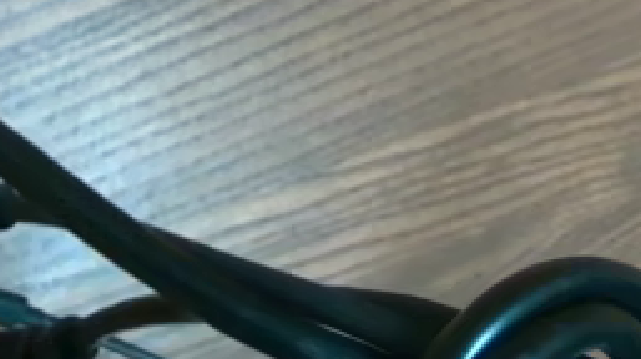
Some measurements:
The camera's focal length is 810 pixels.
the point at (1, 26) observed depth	12.9 inches
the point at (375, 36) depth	15.4 inches
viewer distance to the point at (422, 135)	15.4 inches
